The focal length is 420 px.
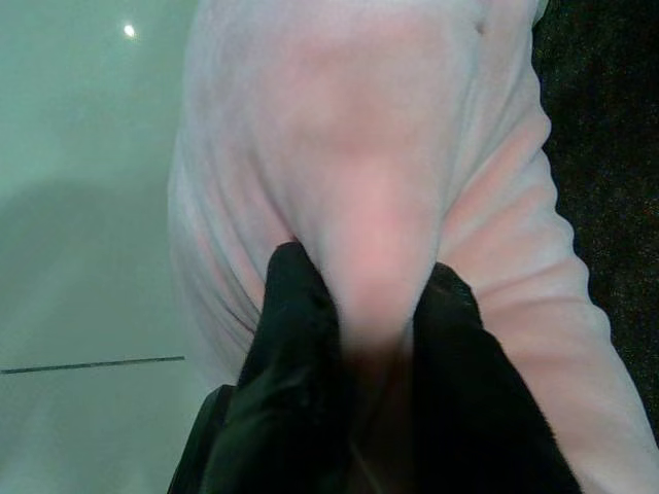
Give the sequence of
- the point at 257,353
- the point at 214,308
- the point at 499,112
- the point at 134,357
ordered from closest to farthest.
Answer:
the point at 257,353 < the point at 499,112 < the point at 214,308 < the point at 134,357

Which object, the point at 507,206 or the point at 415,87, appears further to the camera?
the point at 507,206

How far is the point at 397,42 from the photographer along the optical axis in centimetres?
7.2

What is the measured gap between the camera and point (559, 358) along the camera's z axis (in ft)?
0.336

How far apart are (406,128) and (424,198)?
12 millimetres

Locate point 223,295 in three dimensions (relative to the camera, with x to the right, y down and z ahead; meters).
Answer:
(-0.031, 0.015, 0.123)

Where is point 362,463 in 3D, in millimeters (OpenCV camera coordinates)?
(5, 36, 69)

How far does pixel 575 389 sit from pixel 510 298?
25 mm

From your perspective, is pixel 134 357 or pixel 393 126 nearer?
pixel 393 126

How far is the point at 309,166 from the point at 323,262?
0.018 metres

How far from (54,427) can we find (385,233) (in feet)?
1.367

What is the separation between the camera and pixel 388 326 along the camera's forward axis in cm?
6.6

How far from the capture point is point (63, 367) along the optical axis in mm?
378

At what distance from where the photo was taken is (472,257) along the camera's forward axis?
113 mm

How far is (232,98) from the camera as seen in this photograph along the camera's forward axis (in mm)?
99

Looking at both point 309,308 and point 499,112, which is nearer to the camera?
point 309,308

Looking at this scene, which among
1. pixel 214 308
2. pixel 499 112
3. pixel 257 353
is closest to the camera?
pixel 257 353

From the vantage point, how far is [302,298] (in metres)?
0.067

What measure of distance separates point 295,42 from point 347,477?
0.077m

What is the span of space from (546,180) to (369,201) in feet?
0.275

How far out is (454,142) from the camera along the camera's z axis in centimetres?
7.6

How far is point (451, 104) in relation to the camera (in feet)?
0.241

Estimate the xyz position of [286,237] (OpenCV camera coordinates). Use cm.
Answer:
(-0.8, -0.1, 8.2)
